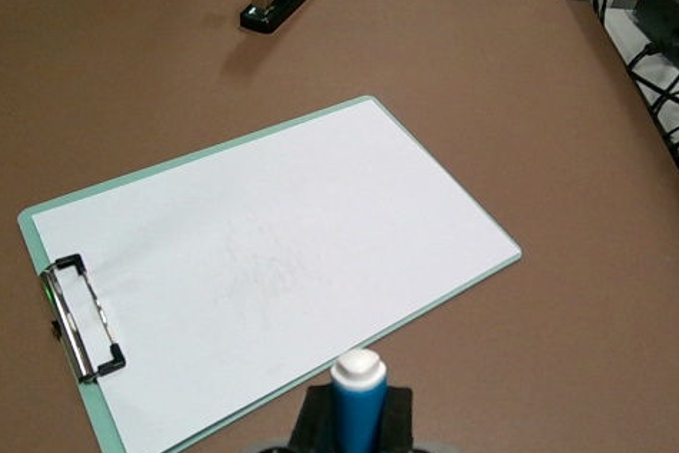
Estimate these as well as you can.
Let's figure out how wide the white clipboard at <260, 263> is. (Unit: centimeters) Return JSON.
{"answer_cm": 30.8}
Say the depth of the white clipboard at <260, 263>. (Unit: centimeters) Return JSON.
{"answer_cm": 39.5}
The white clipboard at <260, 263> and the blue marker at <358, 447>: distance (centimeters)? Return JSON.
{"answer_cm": 26.6}
